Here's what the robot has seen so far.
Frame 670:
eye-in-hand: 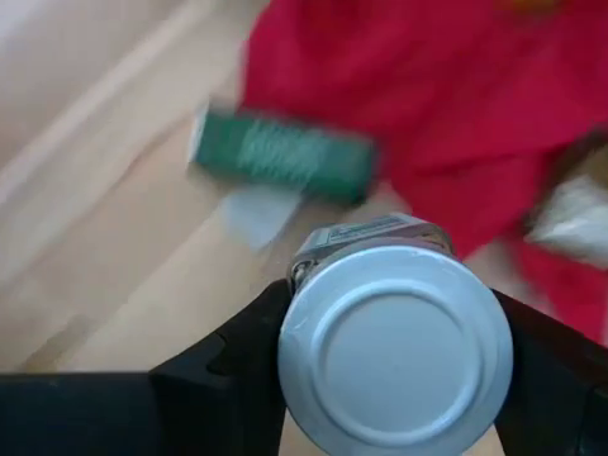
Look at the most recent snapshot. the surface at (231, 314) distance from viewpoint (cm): 24.3
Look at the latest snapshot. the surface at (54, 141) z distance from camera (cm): 23.8
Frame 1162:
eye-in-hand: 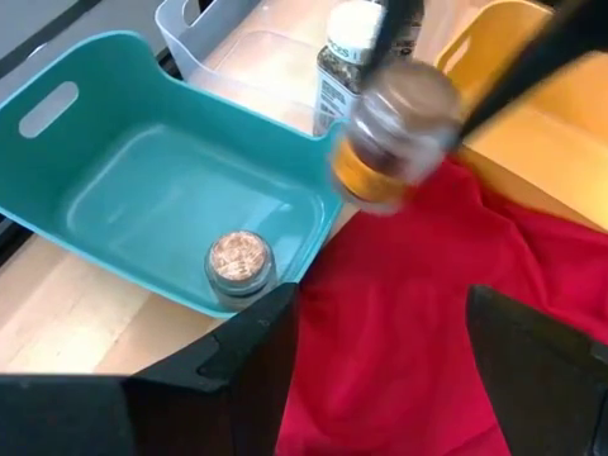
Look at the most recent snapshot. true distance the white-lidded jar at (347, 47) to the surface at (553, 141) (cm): 22.9
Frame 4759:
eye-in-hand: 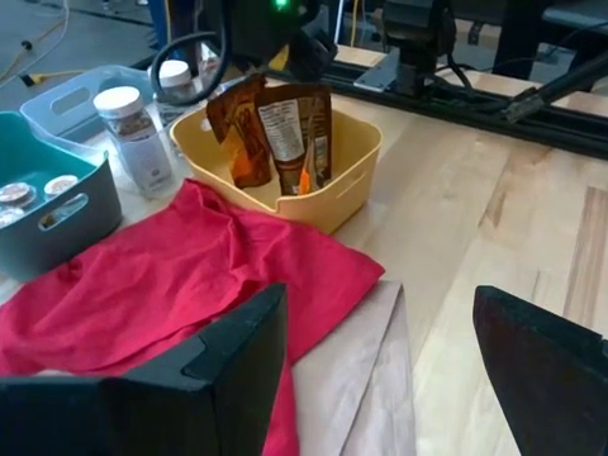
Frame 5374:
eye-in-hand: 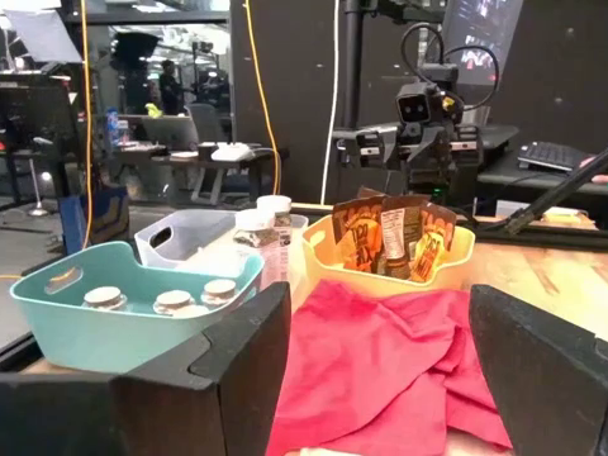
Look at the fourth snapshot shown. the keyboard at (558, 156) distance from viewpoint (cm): 109.4
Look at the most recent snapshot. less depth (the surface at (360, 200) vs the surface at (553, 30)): surface at (360, 200)
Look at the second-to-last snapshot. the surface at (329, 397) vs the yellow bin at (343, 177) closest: surface at (329, 397)
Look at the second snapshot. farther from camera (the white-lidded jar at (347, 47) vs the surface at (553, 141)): surface at (553, 141)
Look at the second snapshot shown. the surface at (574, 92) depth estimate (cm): 34.4
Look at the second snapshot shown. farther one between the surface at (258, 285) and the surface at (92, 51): surface at (92, 51)
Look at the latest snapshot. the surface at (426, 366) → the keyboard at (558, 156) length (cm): 101.9
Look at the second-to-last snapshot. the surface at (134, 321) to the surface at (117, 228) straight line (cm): 14.6
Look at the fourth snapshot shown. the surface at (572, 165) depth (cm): 101.6
